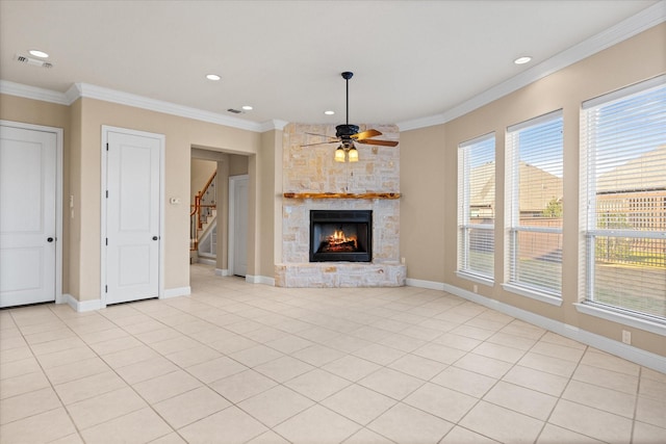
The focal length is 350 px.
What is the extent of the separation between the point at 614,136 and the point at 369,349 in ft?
10.3

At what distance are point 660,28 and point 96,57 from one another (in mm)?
5488

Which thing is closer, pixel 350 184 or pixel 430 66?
pixel 430 66

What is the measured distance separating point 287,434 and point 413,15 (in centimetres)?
338

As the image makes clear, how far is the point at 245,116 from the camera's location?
20.8ft

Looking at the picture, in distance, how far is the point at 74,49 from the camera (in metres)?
3.77

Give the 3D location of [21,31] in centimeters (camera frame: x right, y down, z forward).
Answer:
(-301, -184, 341)

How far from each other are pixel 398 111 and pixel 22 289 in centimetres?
621

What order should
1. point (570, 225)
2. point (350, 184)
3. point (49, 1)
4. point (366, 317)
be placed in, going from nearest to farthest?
point (49, 1) → point (570, 225) → point (366, 317) → point (350, 184)

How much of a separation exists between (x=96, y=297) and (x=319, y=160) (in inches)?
166

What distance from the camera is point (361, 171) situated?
22.1 feet

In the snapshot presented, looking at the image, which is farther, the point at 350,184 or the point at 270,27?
the point at 350,184

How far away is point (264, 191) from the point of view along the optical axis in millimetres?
6832

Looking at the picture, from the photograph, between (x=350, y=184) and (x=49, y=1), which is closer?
(x=49, y=1)

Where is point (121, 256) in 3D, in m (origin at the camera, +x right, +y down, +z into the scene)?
(-3.11, 0.51, 5.20)

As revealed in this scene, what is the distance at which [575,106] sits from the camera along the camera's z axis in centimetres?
372

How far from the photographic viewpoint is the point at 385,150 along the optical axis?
22.1 feet

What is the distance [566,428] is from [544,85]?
3.59m

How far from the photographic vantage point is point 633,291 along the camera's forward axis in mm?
3266

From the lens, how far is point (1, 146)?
187 inches

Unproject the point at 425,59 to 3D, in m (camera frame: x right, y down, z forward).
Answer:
(1.03, -1.82, 3.96)

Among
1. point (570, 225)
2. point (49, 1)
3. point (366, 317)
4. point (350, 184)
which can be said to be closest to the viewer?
point (49, 1)

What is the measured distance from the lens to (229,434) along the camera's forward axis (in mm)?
2156
